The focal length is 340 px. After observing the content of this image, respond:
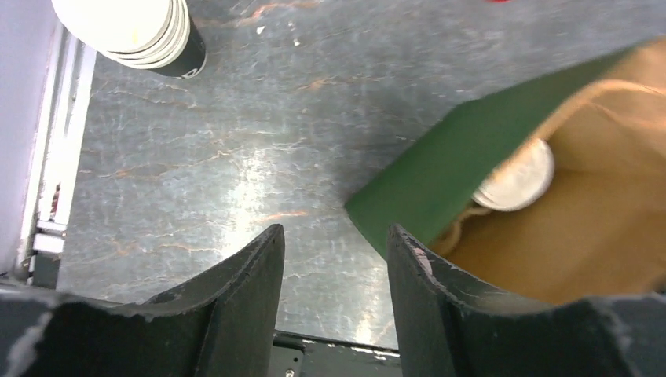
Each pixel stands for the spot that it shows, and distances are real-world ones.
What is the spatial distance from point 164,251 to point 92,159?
144 millimetres

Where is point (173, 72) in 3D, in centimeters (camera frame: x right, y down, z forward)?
(-17.9, -12.7, 36.6)

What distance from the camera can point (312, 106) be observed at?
439 mm

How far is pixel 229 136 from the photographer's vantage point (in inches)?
17.03

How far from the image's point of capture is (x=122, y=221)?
42.9 centimetres

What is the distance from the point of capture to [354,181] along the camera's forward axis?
0.454 metres

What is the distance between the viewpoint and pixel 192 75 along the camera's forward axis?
410mm

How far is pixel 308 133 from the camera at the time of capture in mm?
442

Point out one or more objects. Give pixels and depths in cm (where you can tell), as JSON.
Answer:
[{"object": "green bag", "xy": [440, 173]}, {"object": "table", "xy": [236, 157], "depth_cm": 43.6}]

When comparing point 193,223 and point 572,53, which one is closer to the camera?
point 193,223

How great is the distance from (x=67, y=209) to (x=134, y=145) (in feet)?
0.387

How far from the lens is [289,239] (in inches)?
17.80

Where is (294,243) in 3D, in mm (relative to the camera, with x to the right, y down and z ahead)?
(-59, 72, 453)

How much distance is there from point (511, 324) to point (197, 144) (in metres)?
0.441

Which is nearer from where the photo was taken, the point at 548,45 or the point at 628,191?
the point at 628,191

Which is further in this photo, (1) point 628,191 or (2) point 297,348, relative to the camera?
(2) point 297,348

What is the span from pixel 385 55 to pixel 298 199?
220mm

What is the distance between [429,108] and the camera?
1.492 ft
